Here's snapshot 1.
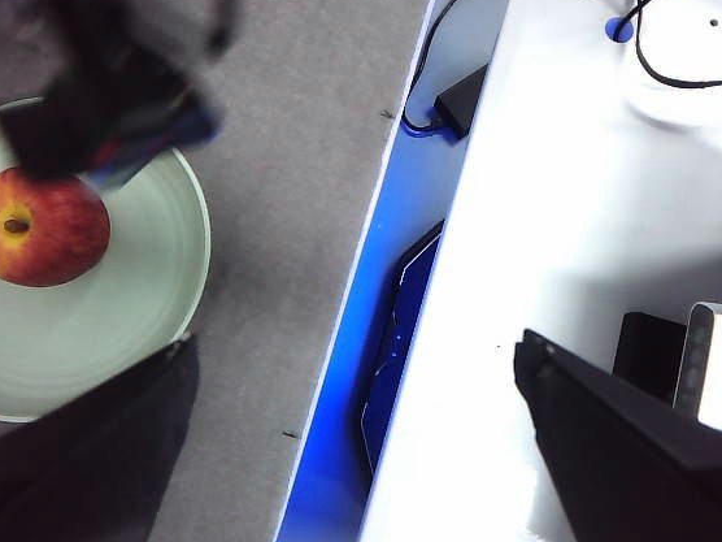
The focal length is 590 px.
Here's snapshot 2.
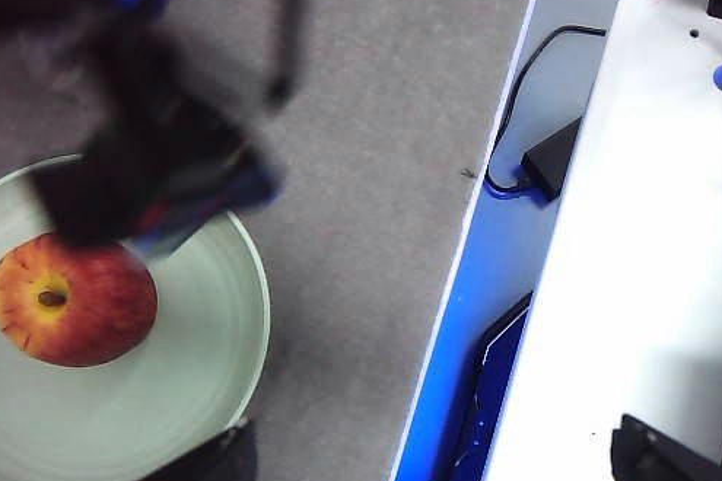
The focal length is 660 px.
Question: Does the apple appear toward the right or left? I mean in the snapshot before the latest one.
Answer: left

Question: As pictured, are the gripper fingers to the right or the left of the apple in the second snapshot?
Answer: right

